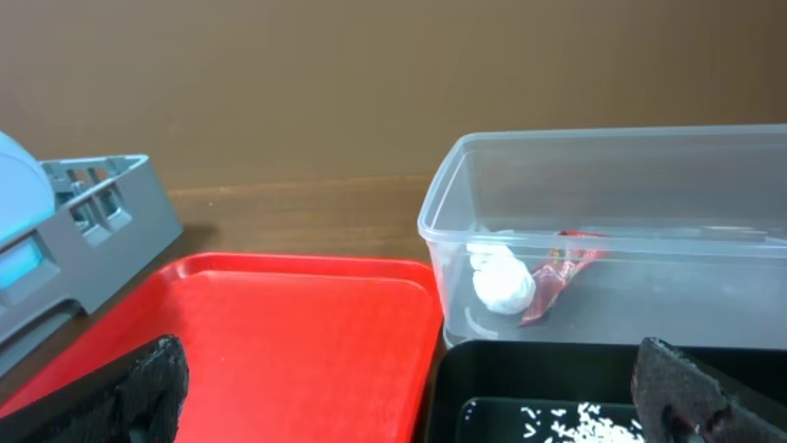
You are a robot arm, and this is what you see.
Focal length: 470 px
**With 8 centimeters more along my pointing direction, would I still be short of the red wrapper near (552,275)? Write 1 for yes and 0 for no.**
1

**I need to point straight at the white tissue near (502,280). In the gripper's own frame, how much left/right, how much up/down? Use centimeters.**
Move the gripper 5.8 centimeters right and 10.7 centimeters down.

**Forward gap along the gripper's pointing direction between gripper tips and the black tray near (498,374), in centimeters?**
Approx. 14.9 centimeters.

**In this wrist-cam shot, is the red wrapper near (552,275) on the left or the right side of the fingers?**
right

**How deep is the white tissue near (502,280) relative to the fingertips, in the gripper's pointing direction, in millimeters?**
Approximately 176 millimeters.

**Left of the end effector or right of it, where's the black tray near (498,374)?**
The answer is right.

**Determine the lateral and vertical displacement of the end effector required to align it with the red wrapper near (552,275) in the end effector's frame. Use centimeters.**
The in-plane displacement from the gripper axis to the red wrapper near (552,275) amounts to 8.6 centimeters right and 9.6 centimeters down.

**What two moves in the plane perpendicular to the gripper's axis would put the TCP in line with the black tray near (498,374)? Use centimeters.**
The in-plane displacement from the gripper axis to the black tray near (498,374) amounts to 5.5 centimeters right and 16.0 centimeters down.

